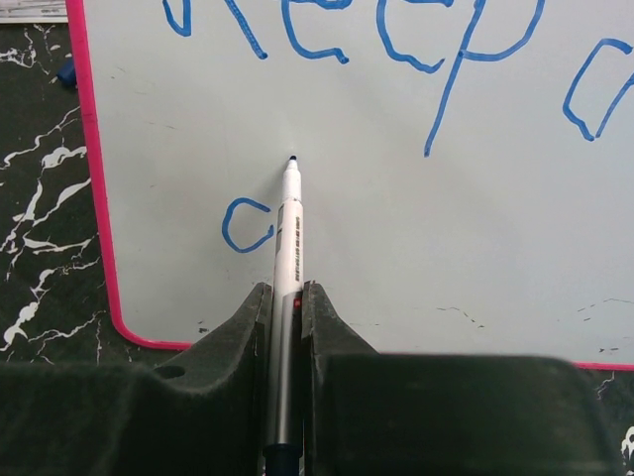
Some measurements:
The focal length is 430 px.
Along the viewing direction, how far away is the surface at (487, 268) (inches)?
around 9.9 inches
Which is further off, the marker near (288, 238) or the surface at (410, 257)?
the surface at (410, 257)
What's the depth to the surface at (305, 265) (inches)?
around 9.3 inches
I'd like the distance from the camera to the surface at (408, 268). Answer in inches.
around 9.7 inches
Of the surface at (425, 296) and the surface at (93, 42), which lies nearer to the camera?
the surface at (93, 42)
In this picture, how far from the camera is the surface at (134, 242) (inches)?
around 8.6 inches
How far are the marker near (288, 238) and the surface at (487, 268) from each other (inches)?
around 5.7 inches
